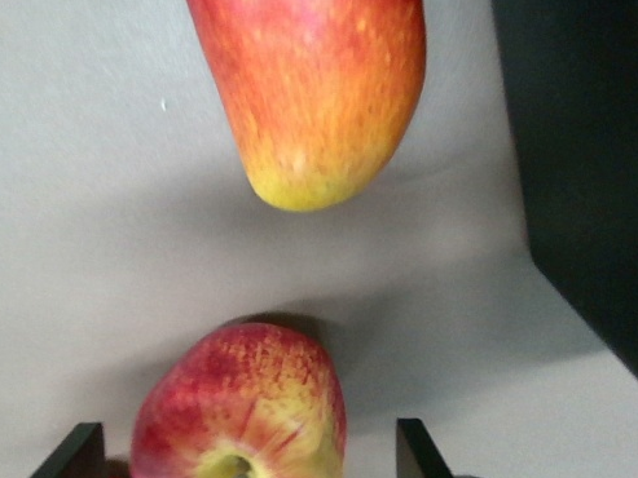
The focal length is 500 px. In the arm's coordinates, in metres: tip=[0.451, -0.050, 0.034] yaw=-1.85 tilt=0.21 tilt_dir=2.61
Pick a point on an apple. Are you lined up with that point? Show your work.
Apple: at (242, 445)
Where the gripper would land: (253, 432)
Gap right in the picture ≈ -0.001 m
Gap up in the picture ≈ 0.009 m (measured parallel to the ground, though from here the point appears below the landing spot)
Picture right, in the arm's axes = (cos(yaw), sin(yaw)) = (cos(-1.85), sin(-1.85)) = (-0.276, -0.961)
Picture up, in the arm's axes = (-sin(yaw), cos(yaw)) = (0.961, -0.276)
Move = gap right × picture right + gap up × picture up = -0.001 × (-0.276, -0.961) + 0.009 × (0.961, -0.276) = (0.009, -0.002) m
Target = tip + move = (0.451, -0.050) + (0.009, -0.002) = (0.460, -0.052) m
Distance to move = √(0.009² + (-0.002)²) = 0.009 m
Lined up (within 0.02 m)? 0.009 < 0.02, so yes
